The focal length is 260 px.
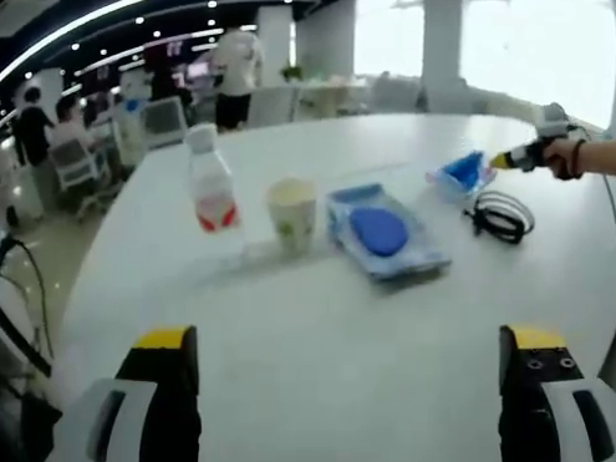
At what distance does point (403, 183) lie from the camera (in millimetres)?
494

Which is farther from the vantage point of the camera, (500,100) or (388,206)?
(500,100)

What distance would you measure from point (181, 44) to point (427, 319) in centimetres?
326.6

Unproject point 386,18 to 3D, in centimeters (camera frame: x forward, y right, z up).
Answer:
(285.8, 103.9, 316.4)

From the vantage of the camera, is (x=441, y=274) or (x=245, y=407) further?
(x=441, y=274)

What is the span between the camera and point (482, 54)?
1.789 metres

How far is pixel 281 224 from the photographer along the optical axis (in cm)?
31.1

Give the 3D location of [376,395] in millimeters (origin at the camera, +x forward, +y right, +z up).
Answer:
(180, 50, -135)

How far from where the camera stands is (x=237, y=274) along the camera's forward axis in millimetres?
316

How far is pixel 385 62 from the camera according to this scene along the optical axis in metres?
3.283

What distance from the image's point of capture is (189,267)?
1.080 ft

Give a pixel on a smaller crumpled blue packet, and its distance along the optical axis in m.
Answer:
(463, 173), 0.415 m

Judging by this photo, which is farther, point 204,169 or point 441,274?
point 441,274

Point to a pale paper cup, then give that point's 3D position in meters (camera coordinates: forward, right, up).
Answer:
(293, 214), at (0.300, -0.017, 0.018)

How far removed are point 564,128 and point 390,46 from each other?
384.6 cm

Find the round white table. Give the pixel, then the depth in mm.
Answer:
(311, 424), 166 mm

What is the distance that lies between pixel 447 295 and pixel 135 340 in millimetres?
352

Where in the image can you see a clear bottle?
(212,184)

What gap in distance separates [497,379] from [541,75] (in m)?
2.585

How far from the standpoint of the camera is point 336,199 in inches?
16.52

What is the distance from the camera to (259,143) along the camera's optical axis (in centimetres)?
78.7
